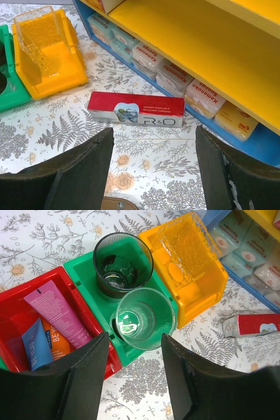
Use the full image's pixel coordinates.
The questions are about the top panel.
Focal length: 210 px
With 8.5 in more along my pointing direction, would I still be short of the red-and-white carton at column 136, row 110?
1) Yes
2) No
2
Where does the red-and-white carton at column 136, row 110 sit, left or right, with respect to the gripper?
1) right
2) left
2
